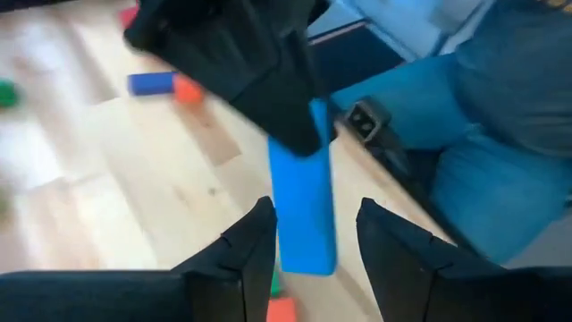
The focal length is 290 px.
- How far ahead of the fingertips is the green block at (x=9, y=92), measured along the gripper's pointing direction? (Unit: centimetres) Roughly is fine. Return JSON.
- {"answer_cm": 23}
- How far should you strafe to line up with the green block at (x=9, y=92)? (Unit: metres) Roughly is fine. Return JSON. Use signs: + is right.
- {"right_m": -0.32}
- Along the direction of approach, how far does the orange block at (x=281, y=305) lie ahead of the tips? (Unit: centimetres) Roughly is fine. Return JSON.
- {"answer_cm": 10}
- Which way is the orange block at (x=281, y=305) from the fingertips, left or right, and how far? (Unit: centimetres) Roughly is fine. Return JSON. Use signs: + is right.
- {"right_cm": -2}
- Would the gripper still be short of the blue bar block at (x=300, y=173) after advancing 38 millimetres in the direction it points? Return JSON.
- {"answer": false}
